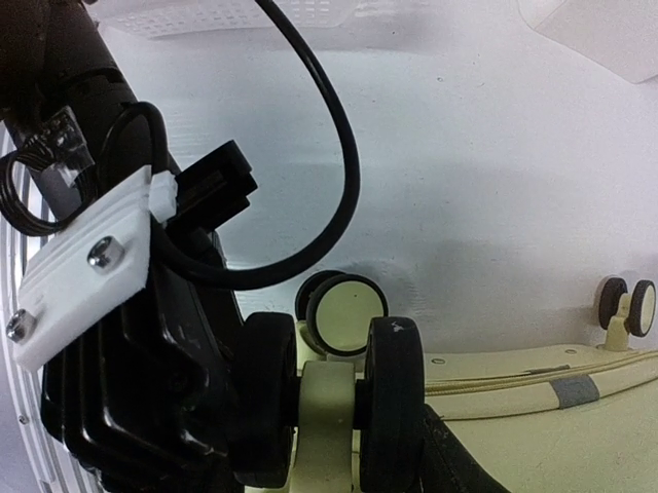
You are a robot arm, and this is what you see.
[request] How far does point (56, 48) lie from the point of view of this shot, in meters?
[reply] 0.09 m
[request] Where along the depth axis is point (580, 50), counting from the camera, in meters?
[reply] 0.27 m
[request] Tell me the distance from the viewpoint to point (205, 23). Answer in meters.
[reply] 0.25 m
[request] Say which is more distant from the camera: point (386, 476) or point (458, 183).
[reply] point (458, 183)
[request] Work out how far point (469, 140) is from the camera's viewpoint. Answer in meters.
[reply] 0.27 m
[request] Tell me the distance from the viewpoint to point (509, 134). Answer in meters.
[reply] 0.27 m
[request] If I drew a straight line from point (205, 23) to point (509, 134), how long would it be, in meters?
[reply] 0.28 m
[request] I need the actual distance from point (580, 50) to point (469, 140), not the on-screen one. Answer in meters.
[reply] 0.19 m
